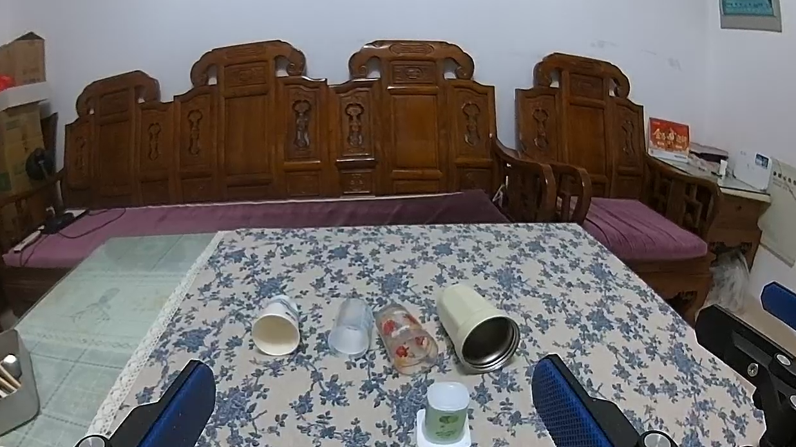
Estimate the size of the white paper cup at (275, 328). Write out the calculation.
Actual span ~ 8.9 cm
Edges: (272, 298), (278, 357)
Apparent span = sqrt((278 - 272)**2 + (357 - 298)**2) = 59 px
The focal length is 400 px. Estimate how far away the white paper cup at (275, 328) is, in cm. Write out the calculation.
Distance = focal length * actual span / apparent span = 400 * 8.9 / 59 = 60.3 cm
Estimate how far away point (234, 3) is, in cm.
141.8
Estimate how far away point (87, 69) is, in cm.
147.5
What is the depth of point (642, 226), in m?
1.224
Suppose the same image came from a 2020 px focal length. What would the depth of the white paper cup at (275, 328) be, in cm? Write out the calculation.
Distance = focal length * actual span / apparent span = 2020 * 8.9 / 59 = 304.7 cm
